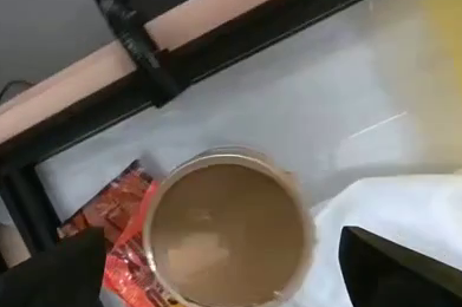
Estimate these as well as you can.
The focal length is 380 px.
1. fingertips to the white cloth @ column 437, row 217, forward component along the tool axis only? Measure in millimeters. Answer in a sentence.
The white cloth @ column 437, row 217 lies ahead of the gripper tips, along the gripper axis, by 70 millimeters.
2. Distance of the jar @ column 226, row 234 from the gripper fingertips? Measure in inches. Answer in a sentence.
From the end effector fingertips to the jar @ column 226, row 234 it is 0.9 inches.
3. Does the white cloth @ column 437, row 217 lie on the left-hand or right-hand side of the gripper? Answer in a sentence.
Compared with the jaws, the white cloth @ column 437, row 217 is off to the right.
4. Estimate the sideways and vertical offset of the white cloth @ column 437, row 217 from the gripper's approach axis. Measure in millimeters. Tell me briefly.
The gripper should go 109 millimeters right and 25 millimeters down.
